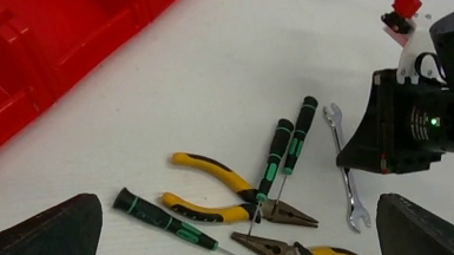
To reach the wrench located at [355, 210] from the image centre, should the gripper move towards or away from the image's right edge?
Towards.
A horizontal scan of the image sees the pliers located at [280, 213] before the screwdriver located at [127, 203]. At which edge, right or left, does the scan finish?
Left.
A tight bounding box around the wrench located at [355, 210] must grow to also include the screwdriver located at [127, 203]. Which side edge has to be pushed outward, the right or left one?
Left.
